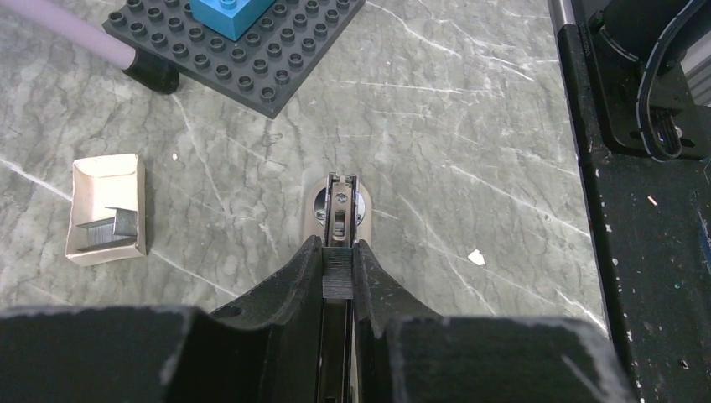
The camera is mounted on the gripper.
From this vantage point, how far off is the spot at (681, 279)? Reply in plain English.
Roughly 0.210 metres.

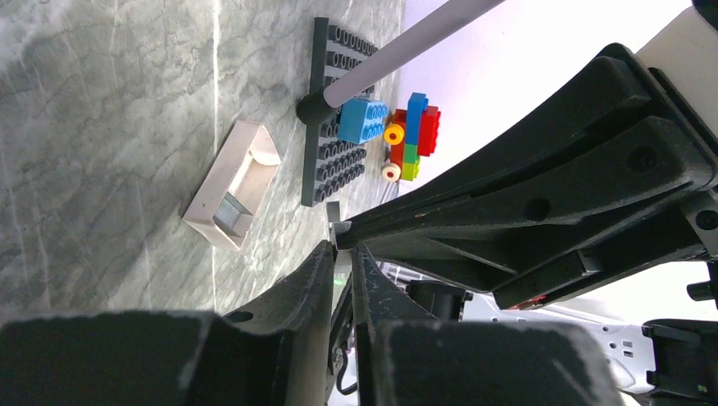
From this vantage point, how far off is the spot at (567, 342)? Reply in plain English.
Roughly 0.033 metres.

